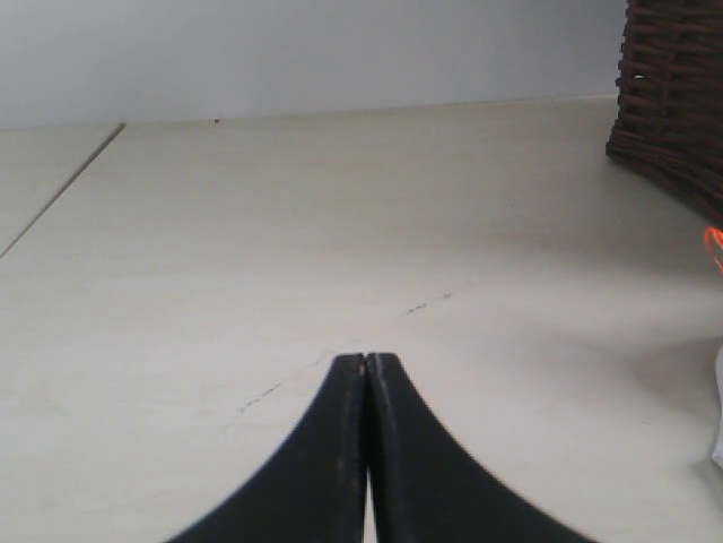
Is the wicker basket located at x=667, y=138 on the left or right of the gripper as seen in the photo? It's right for the wicker basket located at x=667, y=138.
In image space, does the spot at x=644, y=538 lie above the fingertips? No.
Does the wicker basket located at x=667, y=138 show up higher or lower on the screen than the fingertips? The wicker basket located at x=667, y=138 is higher in the 2D image.
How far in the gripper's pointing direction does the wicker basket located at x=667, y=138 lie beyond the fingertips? Close to 13.9 inches.
